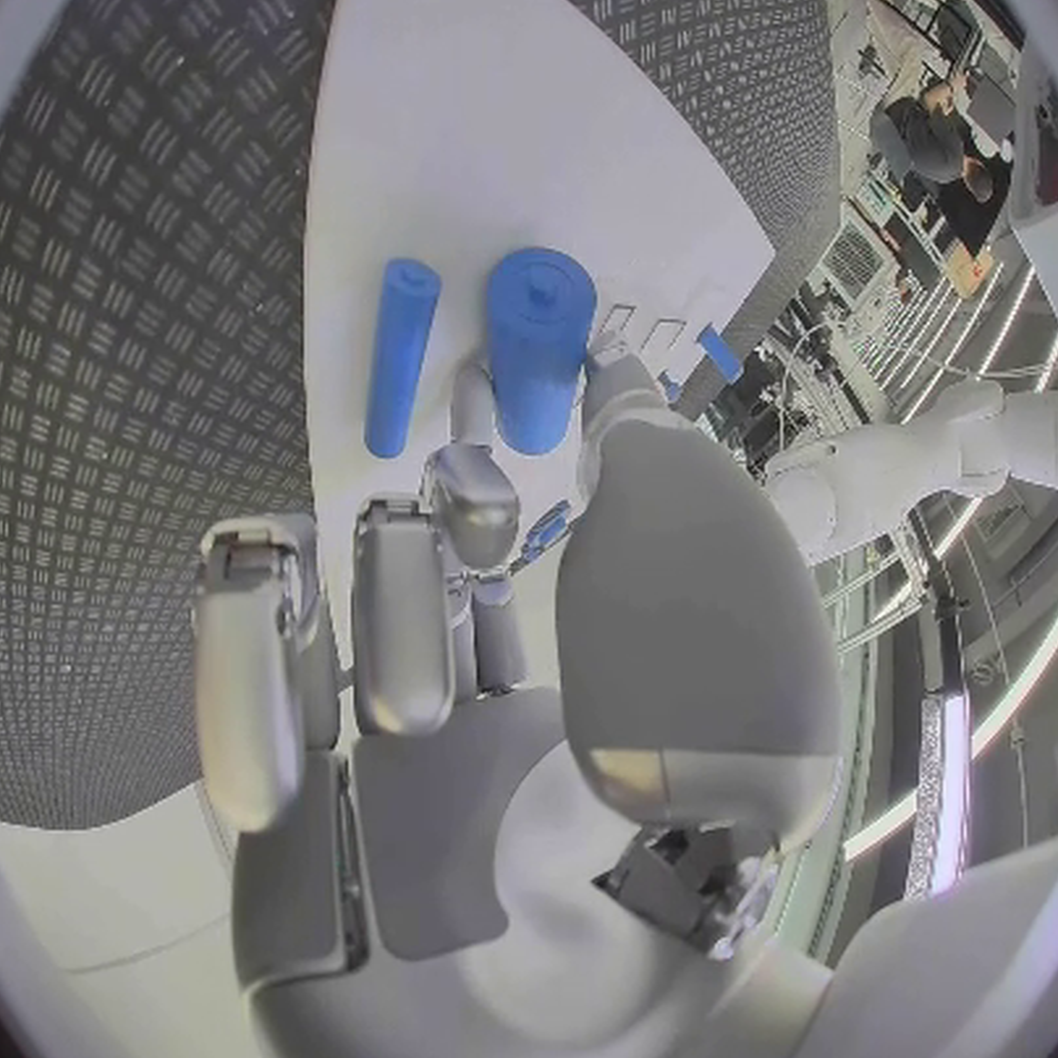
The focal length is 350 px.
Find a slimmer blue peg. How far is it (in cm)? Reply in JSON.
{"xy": [399, 357], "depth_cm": 8.5}
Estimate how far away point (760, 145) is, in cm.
14.2
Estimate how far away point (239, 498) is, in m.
0.098
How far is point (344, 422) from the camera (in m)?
0.108
